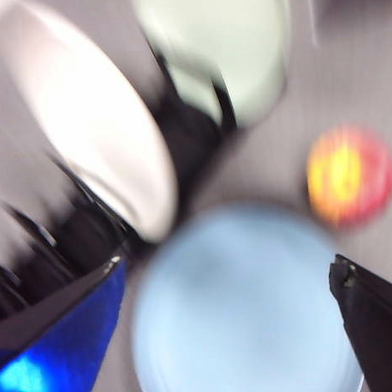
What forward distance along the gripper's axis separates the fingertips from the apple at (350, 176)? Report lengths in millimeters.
about 148 mm
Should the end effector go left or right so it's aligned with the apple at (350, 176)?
right
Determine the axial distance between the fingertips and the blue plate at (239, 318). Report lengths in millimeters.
about 154 mm
